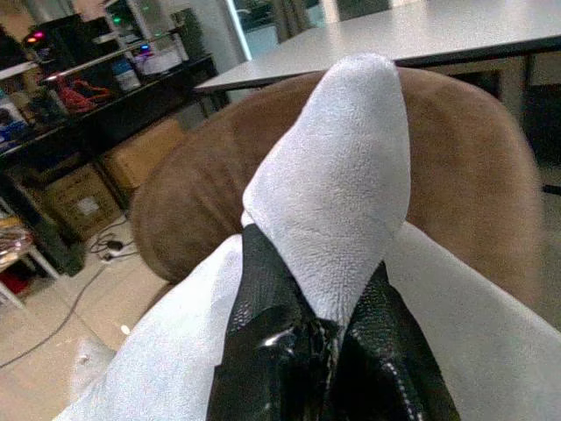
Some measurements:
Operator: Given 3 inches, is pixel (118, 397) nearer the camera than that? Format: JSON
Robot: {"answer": false}
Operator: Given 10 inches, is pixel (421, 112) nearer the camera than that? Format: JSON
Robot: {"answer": false}
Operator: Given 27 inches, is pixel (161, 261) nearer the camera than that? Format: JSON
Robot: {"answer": false}
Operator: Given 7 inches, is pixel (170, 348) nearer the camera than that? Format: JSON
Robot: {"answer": true}
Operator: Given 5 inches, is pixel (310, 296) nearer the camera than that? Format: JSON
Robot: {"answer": true}
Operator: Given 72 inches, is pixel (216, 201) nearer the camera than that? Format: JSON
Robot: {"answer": true}
